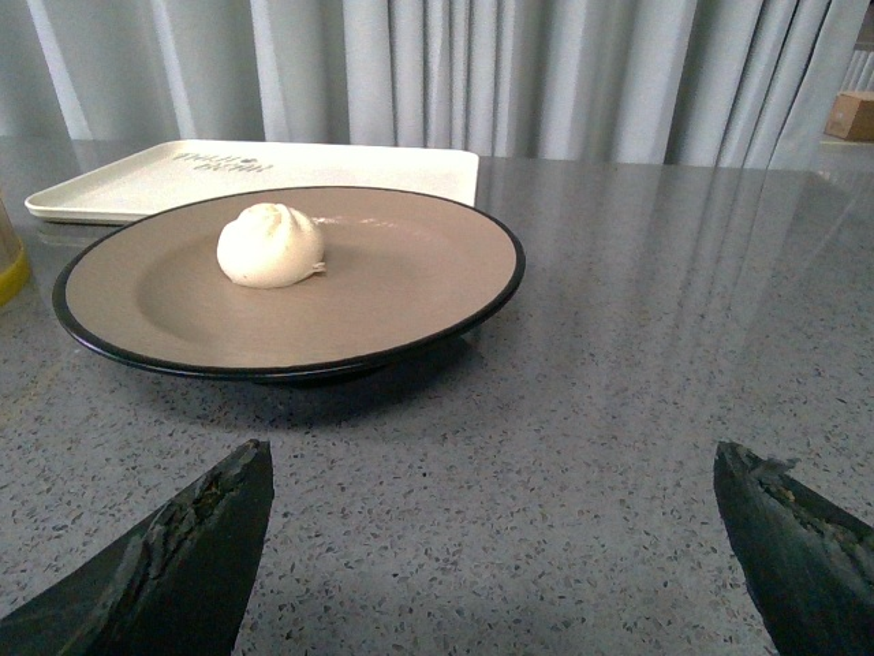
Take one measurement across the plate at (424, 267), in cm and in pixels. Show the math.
Real size: about 20.0 cm
Edges: (53, 296), (522, 273)
Size in the image = sqrt((522 - 53)^2 + (296 - 273)^2) = 470 px
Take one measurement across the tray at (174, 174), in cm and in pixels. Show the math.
Real size: about 41.5 cm
Edges: (50, 187), (477, 164)
Size in the image = sqrt((477 - 50)^2 + (187 - 164)^2) = 428 px
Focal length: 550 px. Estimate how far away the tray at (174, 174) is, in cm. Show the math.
Distance from the camera = focal length * real size / size in the image = 550 * 41.5 / 428 = 53.3 cm
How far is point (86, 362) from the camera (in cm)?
27.6
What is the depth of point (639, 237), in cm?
44.9
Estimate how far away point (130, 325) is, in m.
0.218
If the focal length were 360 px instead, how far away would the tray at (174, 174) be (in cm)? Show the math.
Distance from the camera = focal length * real size / size in the image = 360 * 41.5 / 428 = 34.9 cm
